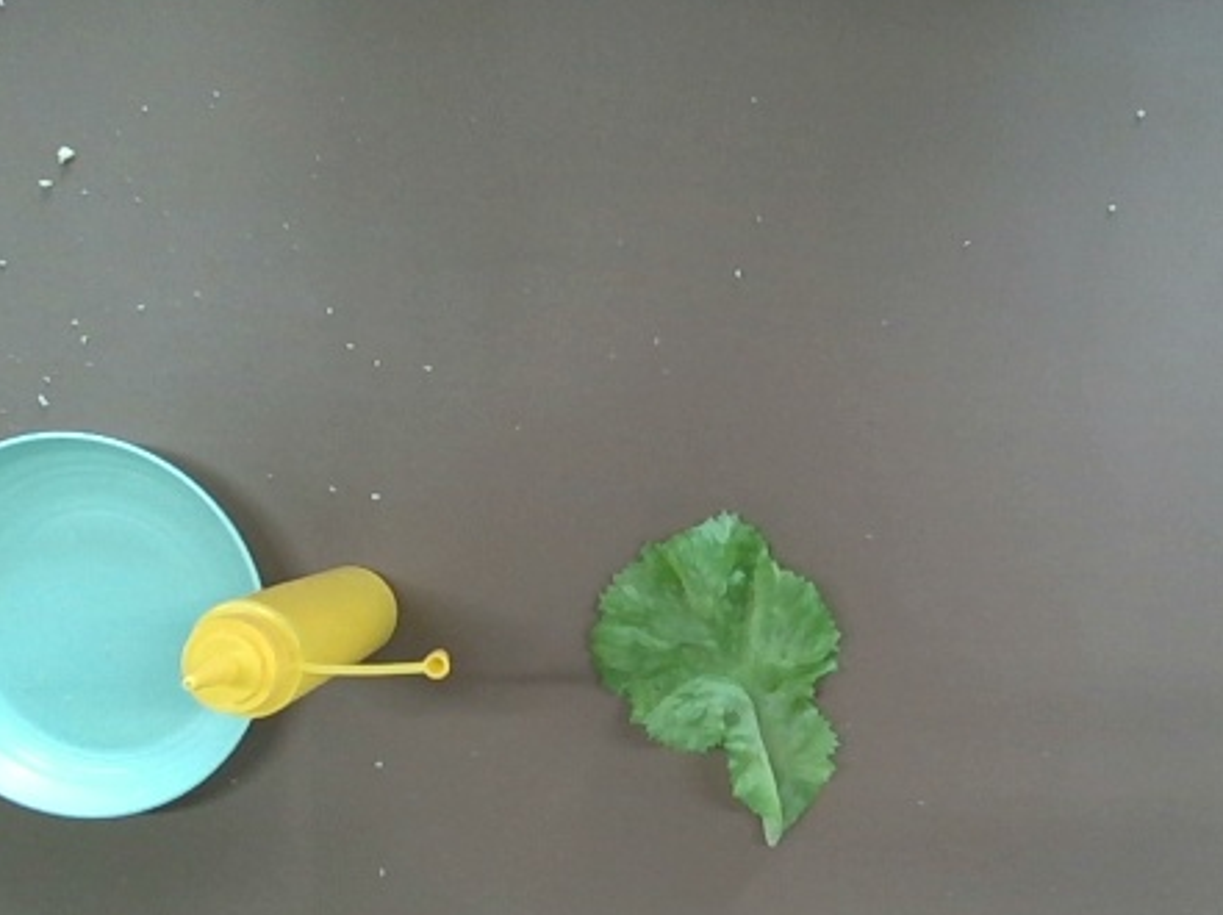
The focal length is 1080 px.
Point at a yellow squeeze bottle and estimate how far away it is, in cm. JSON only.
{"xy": [287, 641], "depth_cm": 41.8}
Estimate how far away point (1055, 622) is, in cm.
55.2
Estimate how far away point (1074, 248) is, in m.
0.527
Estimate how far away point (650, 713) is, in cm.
54.6
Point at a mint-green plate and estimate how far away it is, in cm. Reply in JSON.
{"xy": [37, 616], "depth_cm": 56.0}
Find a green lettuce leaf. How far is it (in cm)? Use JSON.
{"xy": [722, 650], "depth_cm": 54.8}
